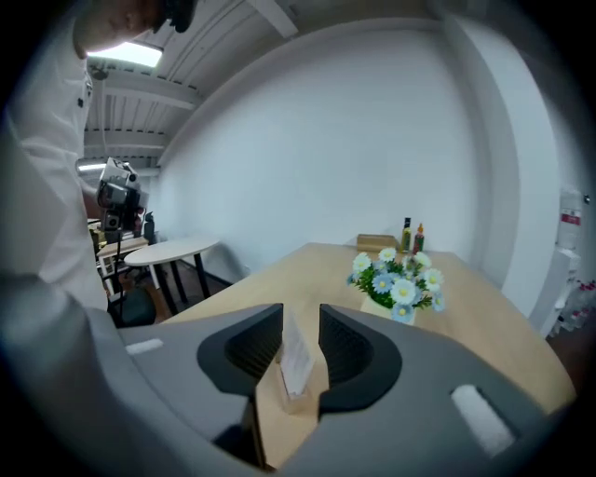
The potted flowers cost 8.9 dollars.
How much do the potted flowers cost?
The potted flowers cost 8.9 dollars.
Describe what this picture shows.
A gripper with dark jaws reaches over a wooden table holding a pot of flowers and two bottles, with a person in white at the left and a pale wall behind.
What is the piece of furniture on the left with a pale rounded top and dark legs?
A table
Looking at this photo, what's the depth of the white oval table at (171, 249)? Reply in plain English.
I'd say 105.7 centimeters.
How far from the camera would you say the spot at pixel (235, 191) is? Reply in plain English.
It's 141.1 centimeters away.
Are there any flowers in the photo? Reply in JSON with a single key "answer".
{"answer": "yes"}
